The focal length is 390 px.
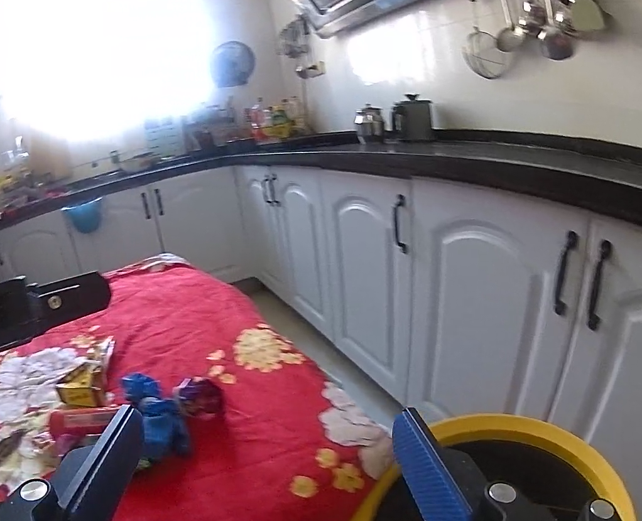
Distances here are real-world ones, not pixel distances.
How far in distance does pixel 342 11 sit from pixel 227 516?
5.965ft

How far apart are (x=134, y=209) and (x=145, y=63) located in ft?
3.433

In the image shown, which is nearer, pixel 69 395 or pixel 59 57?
pixel 69 395

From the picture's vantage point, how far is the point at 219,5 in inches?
80.43

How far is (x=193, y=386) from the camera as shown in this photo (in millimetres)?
305

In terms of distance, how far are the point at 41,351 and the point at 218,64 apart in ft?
7.065

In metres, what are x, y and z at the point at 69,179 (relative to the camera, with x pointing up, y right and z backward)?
(0.528, -1.444, -1.885)

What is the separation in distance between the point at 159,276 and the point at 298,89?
1870 mm

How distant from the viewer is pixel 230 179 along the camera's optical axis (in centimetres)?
181.2

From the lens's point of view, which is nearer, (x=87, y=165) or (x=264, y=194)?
(x=264, y=194)

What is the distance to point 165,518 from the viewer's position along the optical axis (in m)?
0.209

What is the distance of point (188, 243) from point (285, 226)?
23.48 inches

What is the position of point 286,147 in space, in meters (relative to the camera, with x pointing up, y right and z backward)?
(0.422, -0.117, -1.385)

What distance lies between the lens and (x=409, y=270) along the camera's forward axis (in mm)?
843

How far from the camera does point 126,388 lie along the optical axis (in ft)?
0.948

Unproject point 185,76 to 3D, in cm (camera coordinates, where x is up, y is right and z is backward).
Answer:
(115.4, -77.7, -207.0)

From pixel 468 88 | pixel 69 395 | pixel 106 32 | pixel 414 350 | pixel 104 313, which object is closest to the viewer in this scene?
pixel 69 395

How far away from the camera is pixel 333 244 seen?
1.133 metres

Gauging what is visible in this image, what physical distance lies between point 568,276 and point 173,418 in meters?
0.540

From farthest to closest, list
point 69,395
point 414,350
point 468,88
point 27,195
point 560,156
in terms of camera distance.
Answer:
point 27,195
point 468,88
point 414,350
point 560,156
point 69,395

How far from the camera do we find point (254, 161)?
1.508 meters

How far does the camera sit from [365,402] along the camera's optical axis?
1.098m

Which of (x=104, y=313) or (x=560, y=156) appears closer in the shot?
(x=104, y=313)
